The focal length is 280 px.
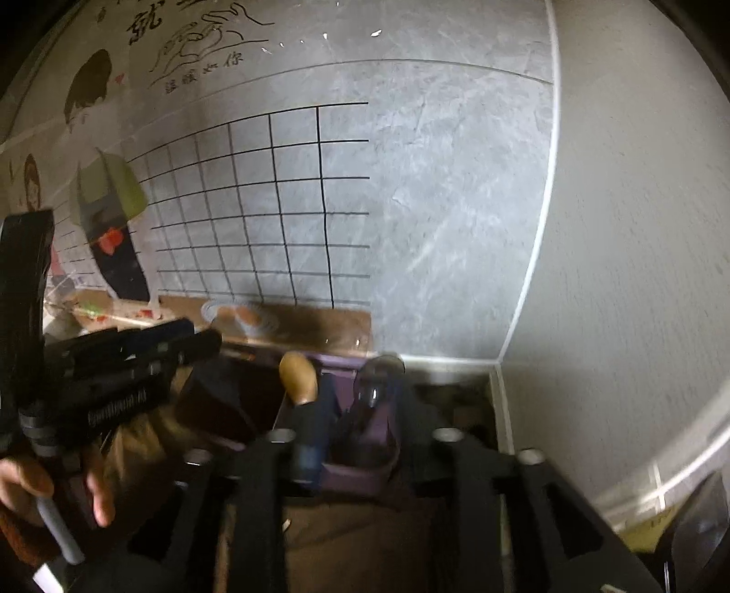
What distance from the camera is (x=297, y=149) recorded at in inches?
7.65

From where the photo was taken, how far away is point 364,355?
317 millimetres

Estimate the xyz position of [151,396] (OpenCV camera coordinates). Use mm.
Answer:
(-96, 39, 96)

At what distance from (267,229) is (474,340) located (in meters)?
0.236

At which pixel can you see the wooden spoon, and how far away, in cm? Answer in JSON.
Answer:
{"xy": [298, 377], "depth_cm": 21.1}

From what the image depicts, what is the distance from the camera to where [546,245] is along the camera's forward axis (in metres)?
0.192

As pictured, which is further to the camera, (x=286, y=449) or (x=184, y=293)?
(x=184, y=293)

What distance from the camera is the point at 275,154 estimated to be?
0.199 metres

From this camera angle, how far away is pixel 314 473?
0.067 meters

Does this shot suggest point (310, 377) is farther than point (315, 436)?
Yes

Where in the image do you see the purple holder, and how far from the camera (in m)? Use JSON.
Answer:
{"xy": [360, 474], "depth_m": 0.166}

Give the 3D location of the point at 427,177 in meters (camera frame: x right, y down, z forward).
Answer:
(0.049, -0.101, 0.194)

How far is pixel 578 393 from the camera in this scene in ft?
0.436

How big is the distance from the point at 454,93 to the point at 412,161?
65 millimetres

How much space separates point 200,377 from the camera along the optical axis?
0.224 metres

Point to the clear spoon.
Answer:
(378, 378)

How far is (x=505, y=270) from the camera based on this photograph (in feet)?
0.750

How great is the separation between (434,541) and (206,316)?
1.214 feet

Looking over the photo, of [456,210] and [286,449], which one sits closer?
[286,449]

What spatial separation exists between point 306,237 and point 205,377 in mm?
160
